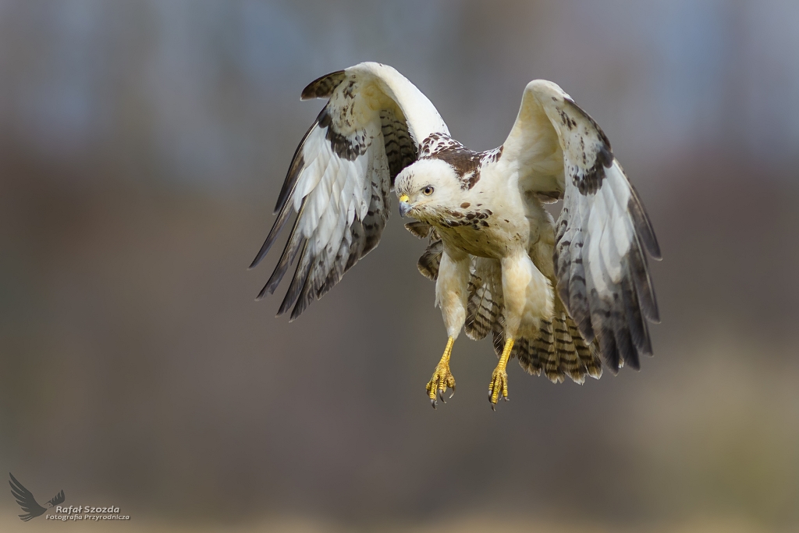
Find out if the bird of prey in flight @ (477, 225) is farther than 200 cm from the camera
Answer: No
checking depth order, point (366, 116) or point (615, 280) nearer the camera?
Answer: Between point (615, 280) and point (366, 116), the nearer to the camera turns out to be point (615, 280).
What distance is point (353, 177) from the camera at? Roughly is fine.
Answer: Relative to the camera, point (353, 177) sits at a depth of 133 cm.
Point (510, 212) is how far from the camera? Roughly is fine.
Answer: The estimated depth of point (510, 212) from the camera is 118 cm.
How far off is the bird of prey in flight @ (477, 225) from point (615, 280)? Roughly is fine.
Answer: The bird of prey in flight @ (477, 225) lies at a distance from point (615, 280) of about 17 cm.
